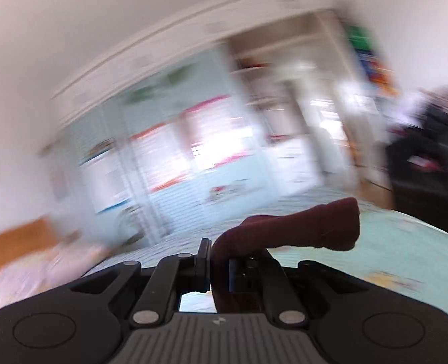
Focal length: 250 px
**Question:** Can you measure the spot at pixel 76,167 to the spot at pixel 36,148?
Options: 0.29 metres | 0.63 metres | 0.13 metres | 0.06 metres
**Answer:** 0.63 metres

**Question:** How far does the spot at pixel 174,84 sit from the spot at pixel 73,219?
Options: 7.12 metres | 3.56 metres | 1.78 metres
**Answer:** 1.78 metres

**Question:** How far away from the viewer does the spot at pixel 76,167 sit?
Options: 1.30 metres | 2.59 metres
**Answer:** 2.59 metres

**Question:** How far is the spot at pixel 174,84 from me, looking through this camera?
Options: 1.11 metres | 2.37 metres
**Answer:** 2.37 metres

